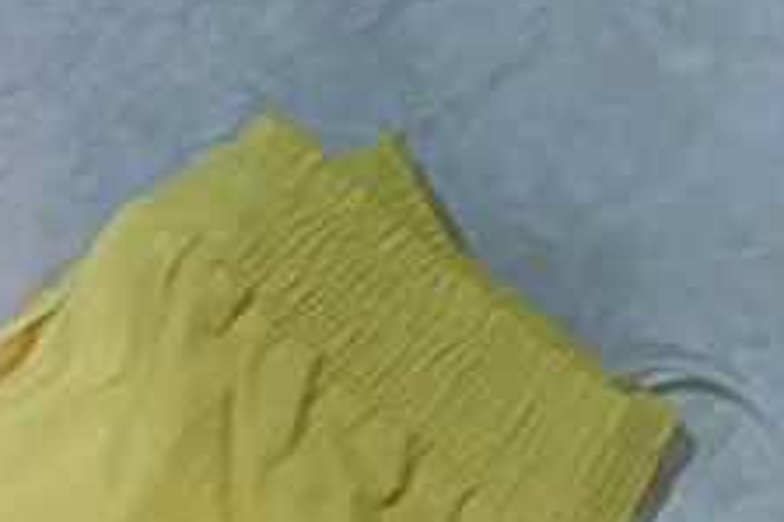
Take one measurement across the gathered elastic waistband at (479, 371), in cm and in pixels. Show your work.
Physical size ≈ 16.7 cm
Edge pixels: (239, 140), (628, 514)
Size in pixels = √((628 - 239)² + (514 - 140)²) = 540 px
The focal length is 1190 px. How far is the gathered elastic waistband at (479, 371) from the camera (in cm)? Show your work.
Distance from the camera = focal length × physical size / size in pixels = 1190 × 16.7 / 540 = 36.8 cm
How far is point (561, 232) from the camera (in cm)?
40.6
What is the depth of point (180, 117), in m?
0.45
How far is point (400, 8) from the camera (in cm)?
45.7
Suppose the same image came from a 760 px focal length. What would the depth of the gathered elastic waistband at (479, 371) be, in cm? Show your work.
Distance from the camera = focal length × physical size / size in pixels = 760 × 16.7 / 540 = 23.5 cm
